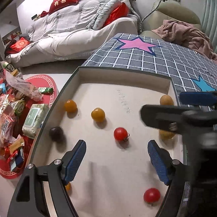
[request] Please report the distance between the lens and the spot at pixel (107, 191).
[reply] That's 10.6 cm.
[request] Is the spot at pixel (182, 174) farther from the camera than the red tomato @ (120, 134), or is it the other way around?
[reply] I think the red tomato @ (120, 134).
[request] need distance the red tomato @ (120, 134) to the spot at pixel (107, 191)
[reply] The distance is about 8.4 cm.
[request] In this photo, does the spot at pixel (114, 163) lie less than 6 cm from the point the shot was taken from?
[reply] no
